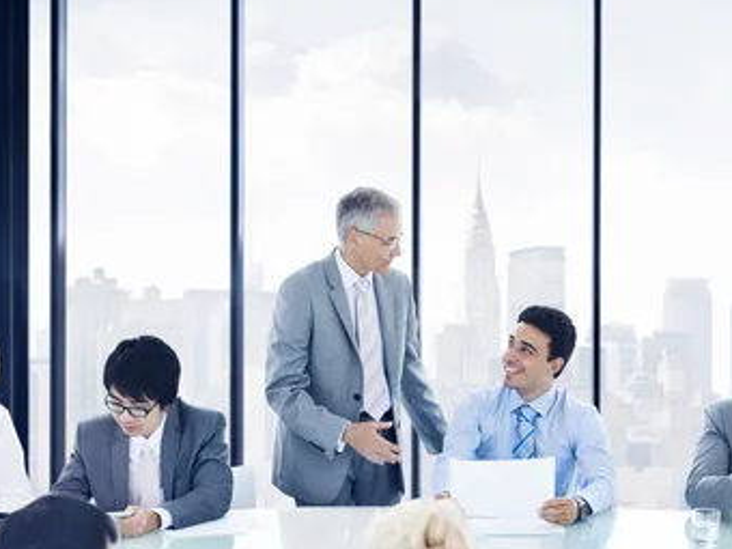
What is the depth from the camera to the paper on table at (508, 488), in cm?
341.2
